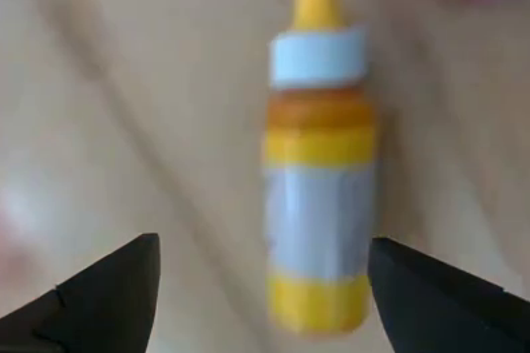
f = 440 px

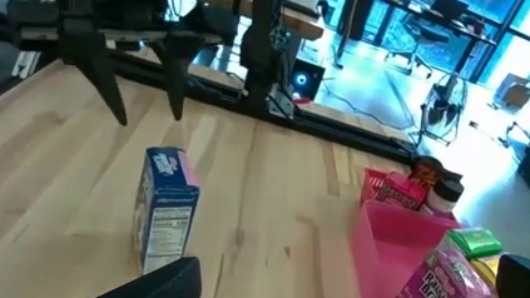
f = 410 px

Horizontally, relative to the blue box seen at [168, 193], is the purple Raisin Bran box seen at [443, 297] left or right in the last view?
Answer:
right
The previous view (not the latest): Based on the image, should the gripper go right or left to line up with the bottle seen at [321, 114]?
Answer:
right
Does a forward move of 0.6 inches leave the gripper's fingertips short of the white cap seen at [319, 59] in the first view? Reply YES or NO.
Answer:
YES
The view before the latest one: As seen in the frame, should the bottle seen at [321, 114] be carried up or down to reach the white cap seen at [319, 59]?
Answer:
up
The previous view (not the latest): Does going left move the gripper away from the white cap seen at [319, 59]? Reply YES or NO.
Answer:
YES
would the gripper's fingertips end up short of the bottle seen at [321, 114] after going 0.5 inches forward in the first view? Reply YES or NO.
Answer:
YES
